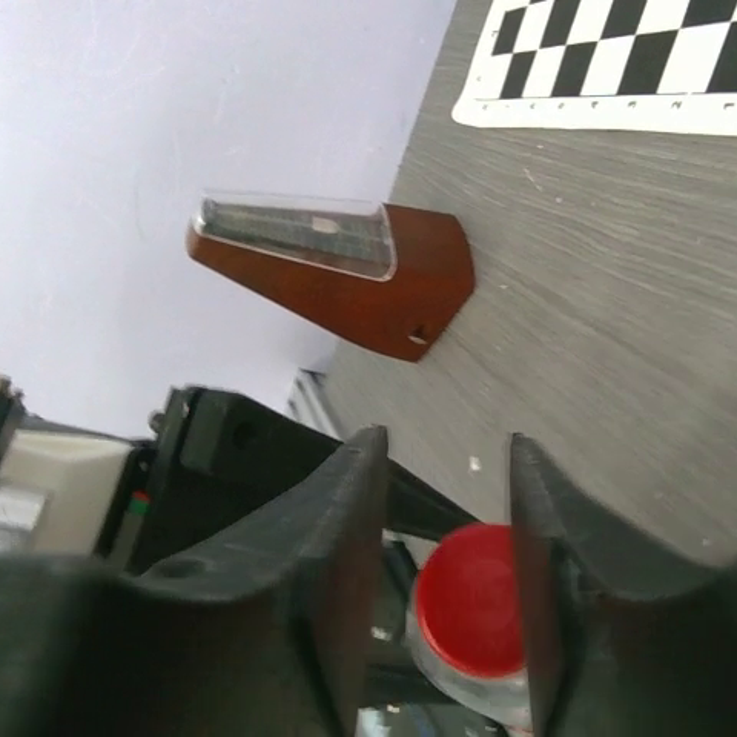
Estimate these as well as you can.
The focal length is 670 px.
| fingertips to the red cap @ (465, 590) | 3.1 centimetres |
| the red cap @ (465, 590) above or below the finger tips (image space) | below |
